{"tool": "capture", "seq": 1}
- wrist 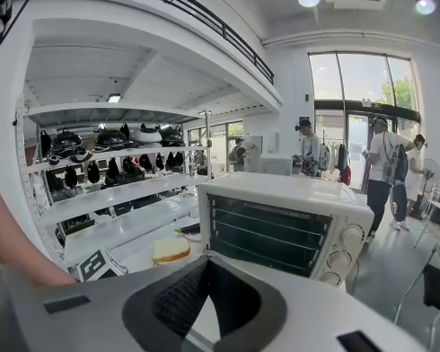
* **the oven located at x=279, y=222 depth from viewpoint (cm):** 31
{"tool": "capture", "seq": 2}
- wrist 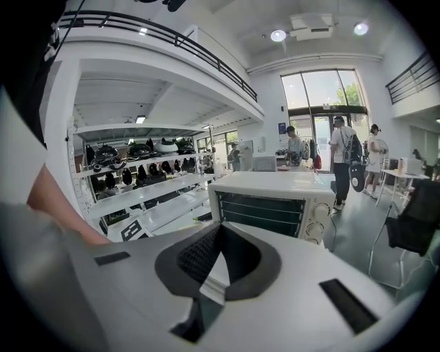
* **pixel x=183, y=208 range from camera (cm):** 163
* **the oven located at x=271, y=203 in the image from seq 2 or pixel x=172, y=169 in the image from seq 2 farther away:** pixel x=172, y=169 in the image from seq 2
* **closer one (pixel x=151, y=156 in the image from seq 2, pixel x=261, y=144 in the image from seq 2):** pixel x=151, y=156 in the image from seq 2
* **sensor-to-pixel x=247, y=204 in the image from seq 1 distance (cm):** 34
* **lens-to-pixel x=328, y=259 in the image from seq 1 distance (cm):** 22
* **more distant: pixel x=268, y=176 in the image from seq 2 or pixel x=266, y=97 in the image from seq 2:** pixel x=266, y=97 in the image from seq 2
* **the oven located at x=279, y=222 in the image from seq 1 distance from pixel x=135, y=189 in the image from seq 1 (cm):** 153
